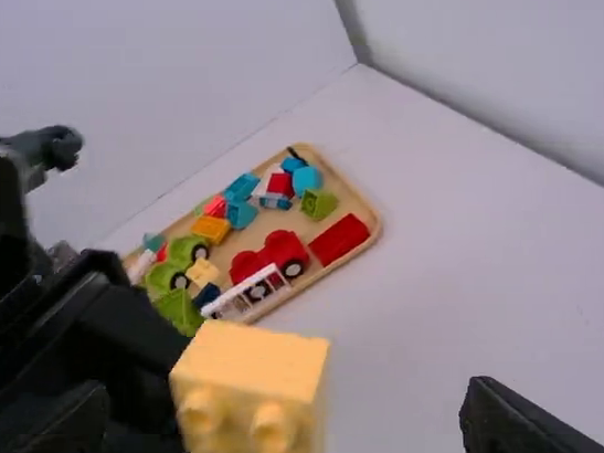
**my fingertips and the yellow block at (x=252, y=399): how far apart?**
0.8 centimetres

